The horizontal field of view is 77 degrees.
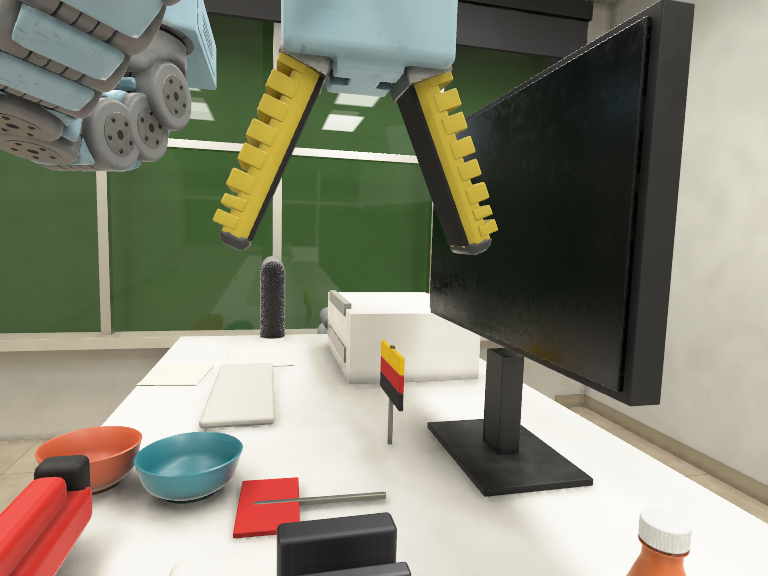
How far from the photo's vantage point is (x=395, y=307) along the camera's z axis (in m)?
1.322

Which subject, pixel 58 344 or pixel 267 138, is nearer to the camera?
pixel 267 138

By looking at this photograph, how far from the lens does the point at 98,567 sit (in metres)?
0.524

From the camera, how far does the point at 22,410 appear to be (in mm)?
2597

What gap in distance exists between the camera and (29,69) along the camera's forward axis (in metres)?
0.430

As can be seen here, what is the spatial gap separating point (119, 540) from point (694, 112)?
118.96 inches

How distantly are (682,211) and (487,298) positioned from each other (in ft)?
7.668

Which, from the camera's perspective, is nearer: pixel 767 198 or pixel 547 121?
pixel 547 121

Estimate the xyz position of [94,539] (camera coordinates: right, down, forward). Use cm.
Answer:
(-34.4, 29.9, 57.2)

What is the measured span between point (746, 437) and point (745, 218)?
1.025m

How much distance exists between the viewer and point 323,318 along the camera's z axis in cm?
218.6

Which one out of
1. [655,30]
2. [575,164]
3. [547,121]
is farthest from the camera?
[547,121]

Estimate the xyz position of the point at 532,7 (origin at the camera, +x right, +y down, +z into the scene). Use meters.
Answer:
(0.905, -1.709, 2.930)

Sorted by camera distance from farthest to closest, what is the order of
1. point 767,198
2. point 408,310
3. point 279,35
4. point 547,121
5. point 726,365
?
1. point 279,35
2. point 726,365
3. point 767,198
4. point 408,310
5. point 547,121

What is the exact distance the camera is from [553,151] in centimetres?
62.5

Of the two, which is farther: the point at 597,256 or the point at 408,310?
the point at 408,310

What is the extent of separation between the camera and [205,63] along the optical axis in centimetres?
84.8

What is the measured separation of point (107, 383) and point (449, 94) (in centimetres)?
297.4

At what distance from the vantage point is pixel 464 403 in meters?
1.091

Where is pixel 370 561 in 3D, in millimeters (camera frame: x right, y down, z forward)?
(-10, 206, 362)

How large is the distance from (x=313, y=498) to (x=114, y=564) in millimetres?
237

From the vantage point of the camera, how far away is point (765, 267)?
216.5 centimetres

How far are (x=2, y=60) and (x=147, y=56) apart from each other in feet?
0.992
